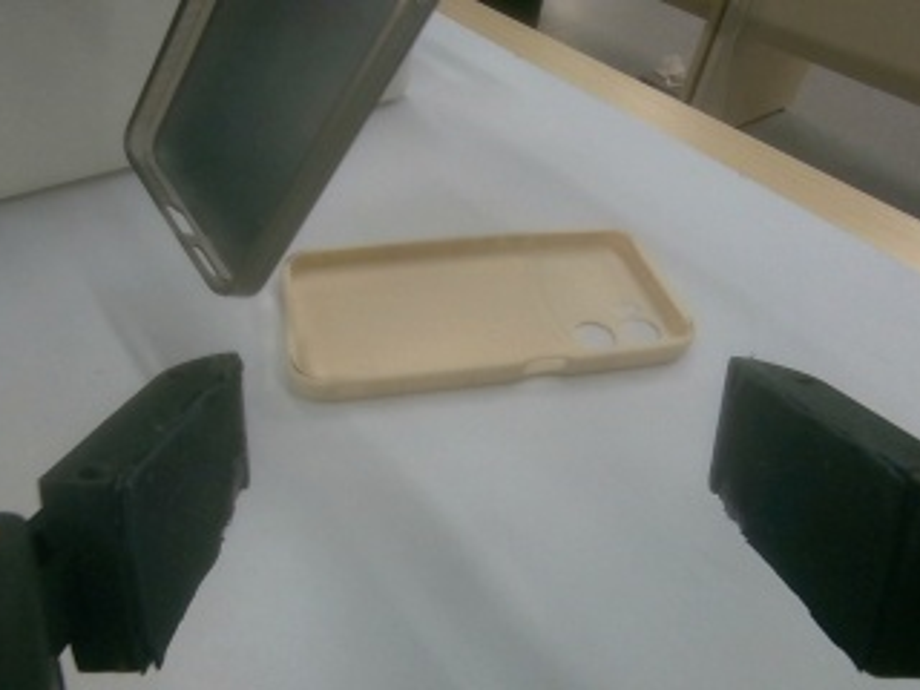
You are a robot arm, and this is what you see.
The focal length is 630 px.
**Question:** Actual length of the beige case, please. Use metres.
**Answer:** 0.169

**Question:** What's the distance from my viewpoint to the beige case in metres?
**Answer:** 0.273

